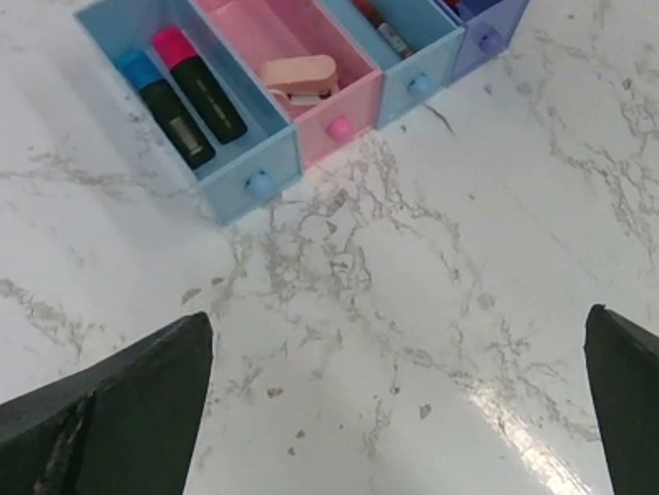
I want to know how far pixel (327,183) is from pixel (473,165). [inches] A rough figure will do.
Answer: 5
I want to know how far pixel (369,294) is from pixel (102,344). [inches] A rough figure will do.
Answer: 7
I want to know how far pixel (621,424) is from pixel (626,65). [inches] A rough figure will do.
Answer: 21
